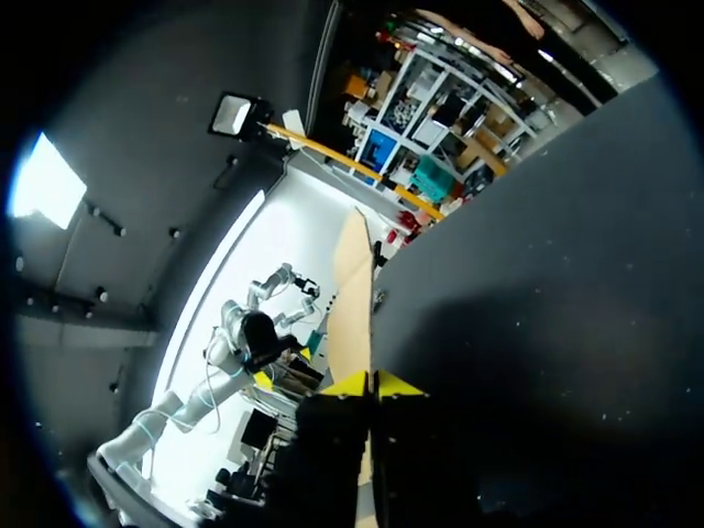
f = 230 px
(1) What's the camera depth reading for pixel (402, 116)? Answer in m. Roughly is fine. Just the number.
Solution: 2.1
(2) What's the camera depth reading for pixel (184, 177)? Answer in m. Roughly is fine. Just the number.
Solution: 2.0
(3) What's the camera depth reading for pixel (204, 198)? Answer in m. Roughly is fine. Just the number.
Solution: 2.7
